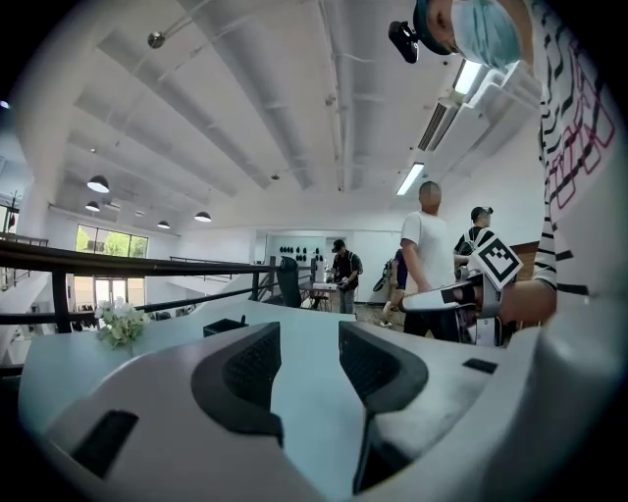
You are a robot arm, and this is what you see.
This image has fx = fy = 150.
- depth diff the surface at (200, 231) - the surface at (374, 269): 1.36 m
- distance camera to the surface at (358, 120): 2.20 m
- the surface at (235, 206) depth: 5.58 m
- greater camera distance (the surface at (314, 368), the surface at (184, 180)): The surface at (184, 180)
- the surface at (363, 187) distance from lens: 4.60 m
- the surface at (200, 231) → the surface at (184, 180) length: 2.51 m
